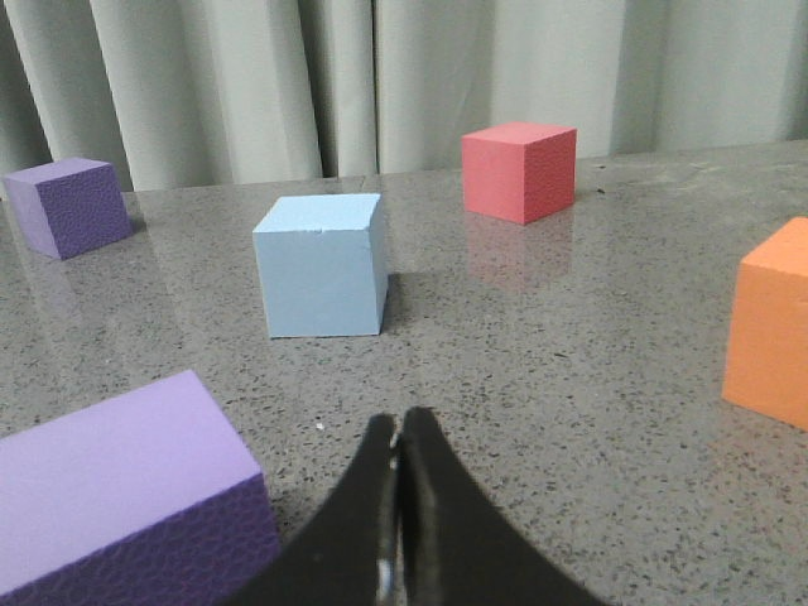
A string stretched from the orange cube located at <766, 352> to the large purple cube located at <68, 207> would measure 17.9 in.
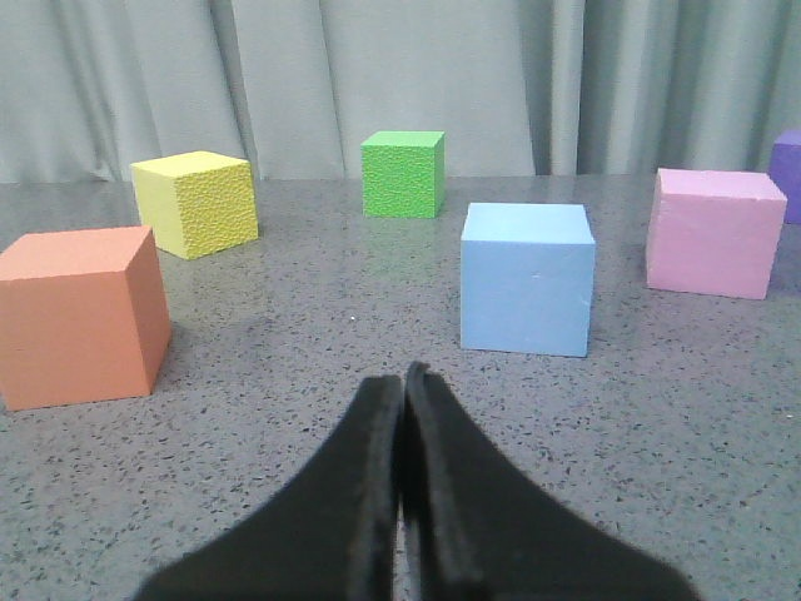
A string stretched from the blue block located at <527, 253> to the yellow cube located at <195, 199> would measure 9.8 in.
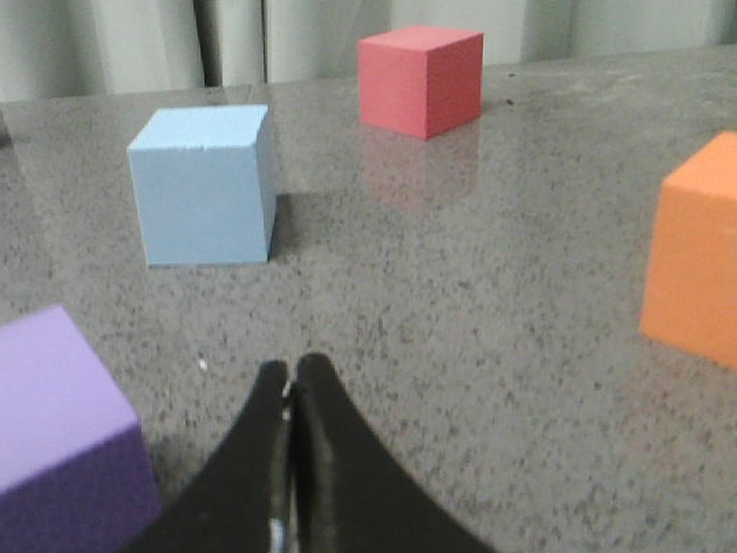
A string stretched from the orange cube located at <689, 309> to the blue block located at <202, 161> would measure 7.9 in.
